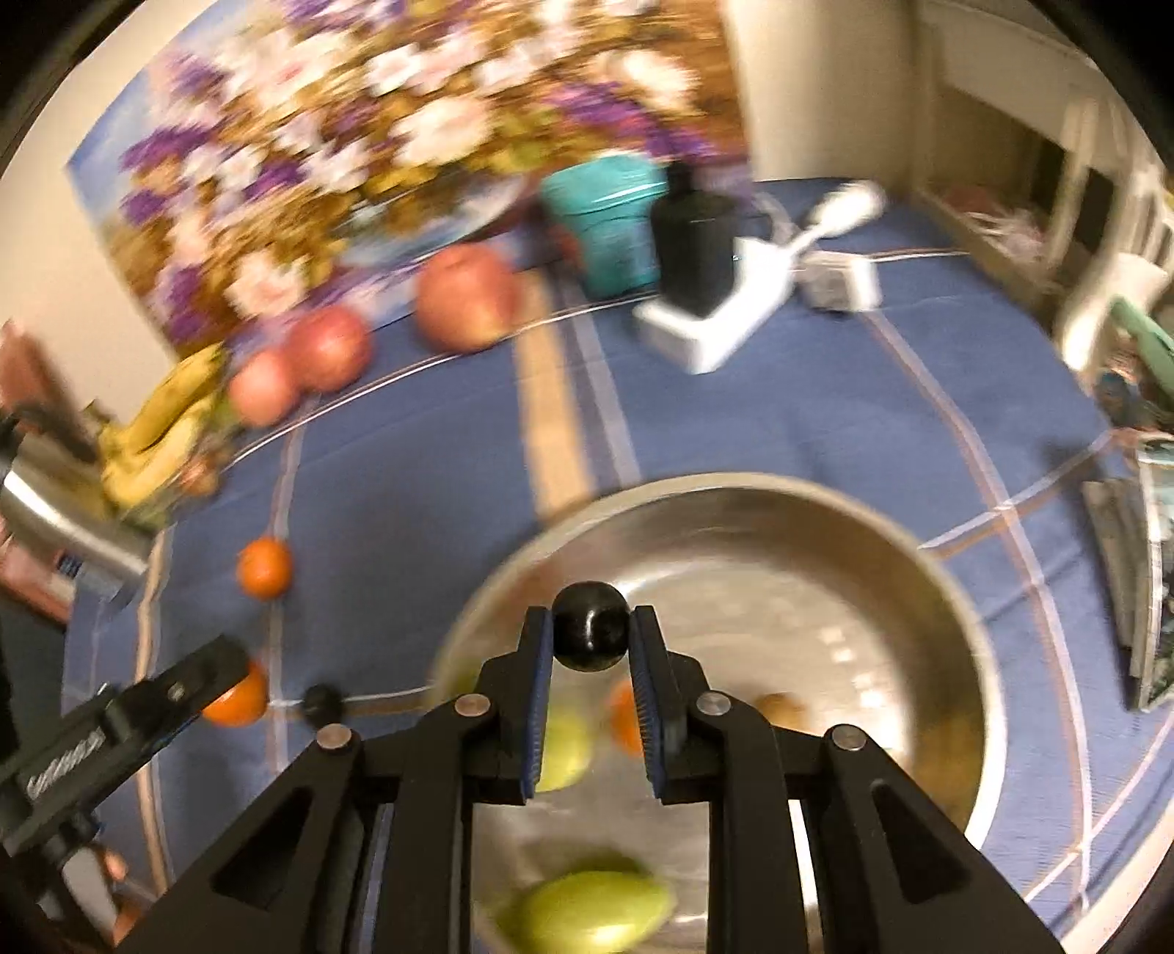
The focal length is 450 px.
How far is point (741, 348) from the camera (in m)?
0.24
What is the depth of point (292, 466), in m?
0.28
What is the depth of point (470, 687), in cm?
16.1
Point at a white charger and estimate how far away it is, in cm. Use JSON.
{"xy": [727, 309], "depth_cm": 22.0}
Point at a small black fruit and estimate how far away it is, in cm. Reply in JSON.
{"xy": [589, 635], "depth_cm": 11.0}
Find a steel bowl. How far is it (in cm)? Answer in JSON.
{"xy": [918, 588], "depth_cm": 13.2}
